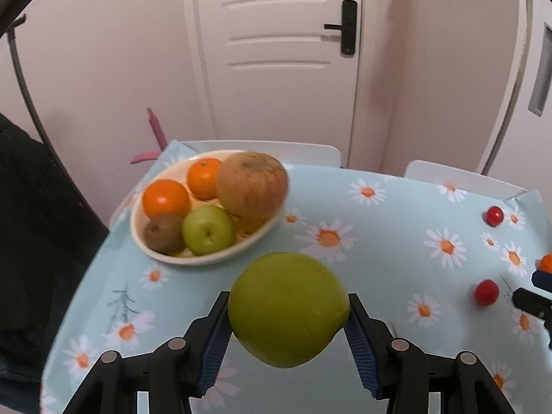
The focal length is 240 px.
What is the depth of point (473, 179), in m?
0.303
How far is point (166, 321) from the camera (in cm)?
20.7
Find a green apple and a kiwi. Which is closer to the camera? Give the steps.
Green apple: pixel (288, 304), depth ≈ 8.2 cm
Kiwi: pixel (163, 230), depth ≈ 20.7 cm
Compare the depths: 8.2 < 20.7
Closer to the camera: green apple
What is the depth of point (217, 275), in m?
0.242
